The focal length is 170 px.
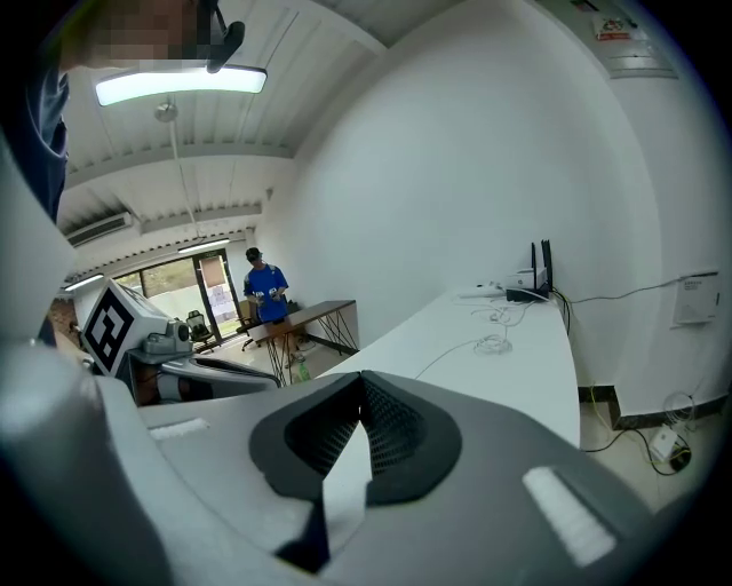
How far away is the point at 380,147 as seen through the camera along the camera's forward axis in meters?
1.020

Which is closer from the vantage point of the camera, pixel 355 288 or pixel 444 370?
pixel 444 370

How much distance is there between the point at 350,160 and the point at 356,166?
9.6 centimetres

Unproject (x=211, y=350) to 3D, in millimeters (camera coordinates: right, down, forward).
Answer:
(-3621, 1482, 3136)

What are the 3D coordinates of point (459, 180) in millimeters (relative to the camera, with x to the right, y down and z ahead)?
(516, -589, 784)

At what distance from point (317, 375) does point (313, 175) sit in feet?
7.040

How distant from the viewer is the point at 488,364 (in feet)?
1.093

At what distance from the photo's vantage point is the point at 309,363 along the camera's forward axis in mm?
2035

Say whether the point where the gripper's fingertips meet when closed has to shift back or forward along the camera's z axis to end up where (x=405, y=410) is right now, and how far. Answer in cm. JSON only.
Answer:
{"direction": "back", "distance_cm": 4.1}

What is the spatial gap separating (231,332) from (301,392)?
16.952 feet

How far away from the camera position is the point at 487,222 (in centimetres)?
76.1

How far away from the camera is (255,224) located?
3553 mm

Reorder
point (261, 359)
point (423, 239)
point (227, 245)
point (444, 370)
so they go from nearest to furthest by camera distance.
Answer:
1. point (444, 370)
2. point (423, 239)
3. point (261, 359)
4. point (227, 245)

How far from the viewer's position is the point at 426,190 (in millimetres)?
932

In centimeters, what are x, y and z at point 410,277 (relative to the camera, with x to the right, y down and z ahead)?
(32.0, -7.4, 119.3)

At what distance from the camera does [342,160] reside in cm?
128.3

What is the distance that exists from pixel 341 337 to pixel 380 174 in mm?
1721

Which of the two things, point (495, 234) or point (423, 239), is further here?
point (423, 239)

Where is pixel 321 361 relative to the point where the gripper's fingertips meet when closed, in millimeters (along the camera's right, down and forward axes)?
(-527, 862, 1924)

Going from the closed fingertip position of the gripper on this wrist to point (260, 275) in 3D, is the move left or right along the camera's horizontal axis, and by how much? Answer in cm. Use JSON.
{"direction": "left", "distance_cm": 118.1}

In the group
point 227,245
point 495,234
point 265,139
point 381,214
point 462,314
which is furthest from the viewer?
point 227,245

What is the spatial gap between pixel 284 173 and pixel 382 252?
1.989 meters

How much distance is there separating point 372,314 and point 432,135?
141.2cm

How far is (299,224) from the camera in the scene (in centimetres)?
204.4

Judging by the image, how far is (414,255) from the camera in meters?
1.122

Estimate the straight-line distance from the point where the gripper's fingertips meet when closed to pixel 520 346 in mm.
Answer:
479

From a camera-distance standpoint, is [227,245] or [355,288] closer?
[355,288]
